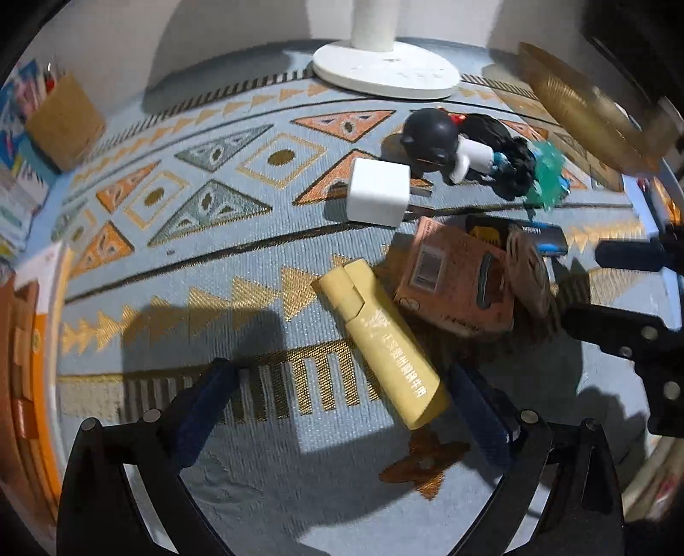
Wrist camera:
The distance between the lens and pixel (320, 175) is 0.15 m.
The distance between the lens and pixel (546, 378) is 0.11 m.
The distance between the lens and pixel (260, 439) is 0.10 m.
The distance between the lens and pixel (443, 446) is 0.10 m.
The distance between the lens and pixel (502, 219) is 0.13 m.
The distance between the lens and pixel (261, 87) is 0.20 m.
